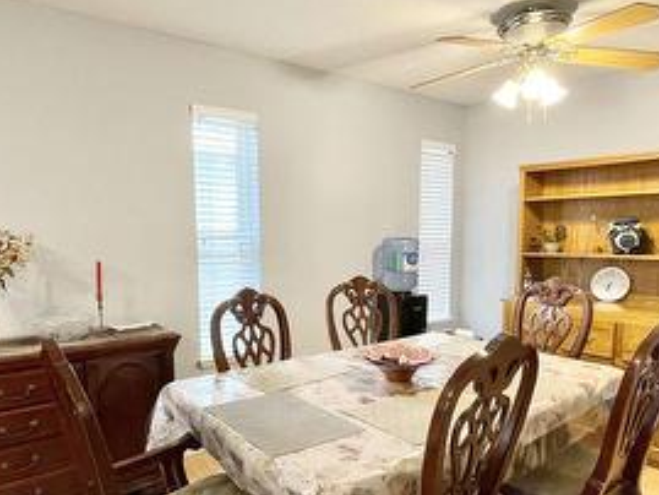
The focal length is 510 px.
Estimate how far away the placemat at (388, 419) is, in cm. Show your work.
Endpoints: (348, 413), (433, 413)
True size ≈ 28.2 cm
Size in pixels = 433 - 348 = 85 px
Depth = focal length × true size / size in pixels = 510 × 28.2 / 85 = 169.2 cm
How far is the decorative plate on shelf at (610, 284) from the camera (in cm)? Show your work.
Endpoints: (589, 284), (632, 284)
True size ≈ 29.0 cm
Size in pixels = 632 - 589 = 43 px
Depth = focal length × true size / size in pixels = 510 × 29.0 / 43 = 344.0 cm
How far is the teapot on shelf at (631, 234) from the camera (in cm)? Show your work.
Endpoints: (607, 236), (648, 236)
True size ≈ 27.1 cm
Size in pixels = 648 - 607 = 41 px
Depth = focal length × true size / size in pixels = 510 × 27.1 / 41 = 337.1 cm
